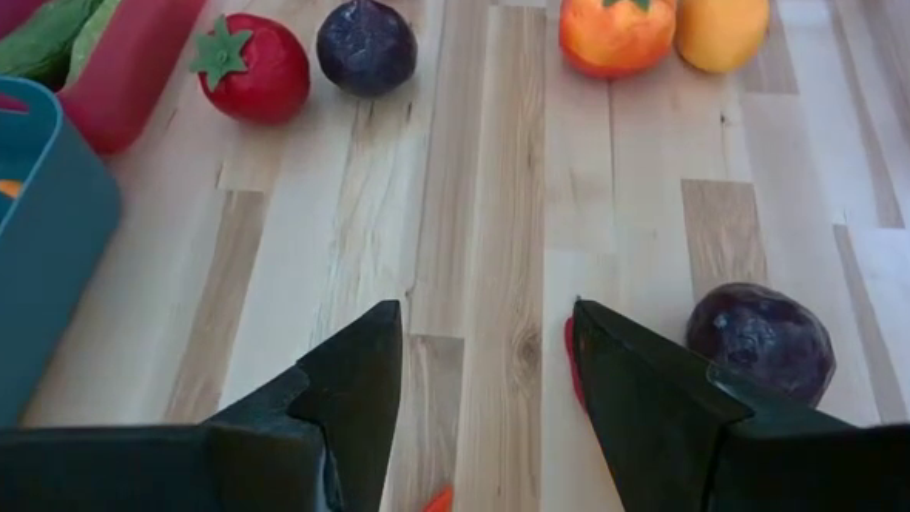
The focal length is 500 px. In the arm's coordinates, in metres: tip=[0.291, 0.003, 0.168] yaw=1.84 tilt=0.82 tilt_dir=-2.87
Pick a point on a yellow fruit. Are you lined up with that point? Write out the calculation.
Yellow fruit: pixel (722, 8)
Where the gripper would land, going straight down: (465, 423)
Gap right in the picture: about 0.171 m
Gap up in the picture: about 0.243 m
Picture right, in the arm's axes = (cos(yaw), sin(yaw)) = (cos(1.84), sin(1.84)) = (-0.266, 0.964)
Picture up, in the arm's axes = (-sin(yaw), cos(yaw)) = (-0.964, -0.266)
Move = gap right * picture right + gap up * picture up = 0.171 * (-0.266, 0.964) + 0.243 * (-0.964, -0.266) = (-0.280, 0.100) m
Goal = tip + move = (0.291, 0.003) + (-0.280, 0.100) = (0.011, 0.103) m
Distance to move = sqrt((-0.280)^2 + 0.100^2) = 0.297 m
Lined up (within 0.02 m)? 0.297 >= 0.02, so no
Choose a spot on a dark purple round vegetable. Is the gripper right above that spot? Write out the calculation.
Dark purple round vegetable: pixel (756, 333)
Where the gripper would land, going straight down: (465, 423)
Gap right in the picture: about 0.134 m
Gap up in the picture: about 0.031 m
Picture right, in the arm's axes = (cos(yaw), sin(yaw)) = (cos(1.84), sin(1.84)) = (-0.266, 0.964)
Picture up, in the arm's axes = (-sin(yaw), cos(yaw)) = (-0.964, -0.266)
Move = gap right * picture right + gap up * picture up = 0.134 * (-0.266, 0.964) + 0.031 * (-0.964, -0.266) = (-0.066, 0.121) m
Goal = tip + move = (0.291, 0.003) + (-0.066, 0.121) = (0.225, 0.124) m
Distance to move = sqrt((-0.066)^2 + 0.121^2) = 0.138 m
Lined up (within 0.02 m)? 0.138 >= 0.02, so no
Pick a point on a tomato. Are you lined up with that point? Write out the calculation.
Tomato: pixel (249, 65)
Where the gripper would land, going straight down: (465, 423)
Gap right in the picture: about -0.122 m
Gap up in the picture: about 0.190 m
Picture right, in the arm's axes = (cos(yaw), sin(yaw)) = (cos(1.84), sin(1.84)) = (-0.266, 0.964)
Picture up, in the arm's axes = (-sin(yaw), cos(yaw)) = (-0.964, -0.266)
Move = gap right * picture right + gap up * picture up = -0.122 * (-0.266, 0.964) + 0.190 * (-0.964, -0.266) = (-0.151, -0.168) m
Goal = tip + move = (0.291, 0.003) + (-0.151, -0.168) = (0.140, -0.165) m
Distance to move = sqrt((-0.151)^2 + (-0.168)^2) = 0.226 m
Lined up (within 0.02 m)? 0.226 >= 0.02, so no
